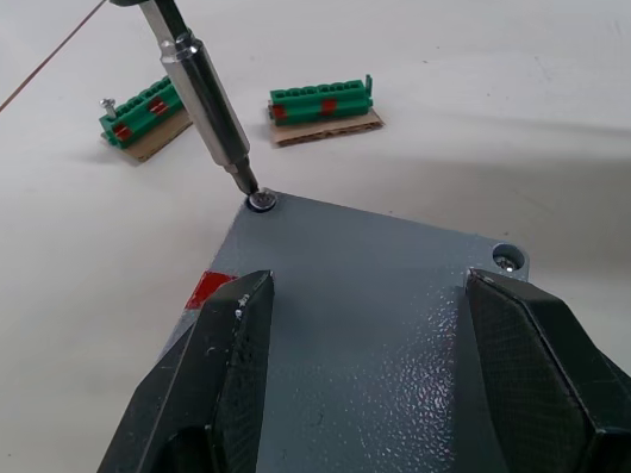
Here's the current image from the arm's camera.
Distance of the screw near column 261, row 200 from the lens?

114 mm.

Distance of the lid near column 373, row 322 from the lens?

98 mm.

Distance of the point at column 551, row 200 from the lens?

191 mm.

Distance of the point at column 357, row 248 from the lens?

108 mm.

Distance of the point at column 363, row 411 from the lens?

88 mm.

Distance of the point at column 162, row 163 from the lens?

214 mm.

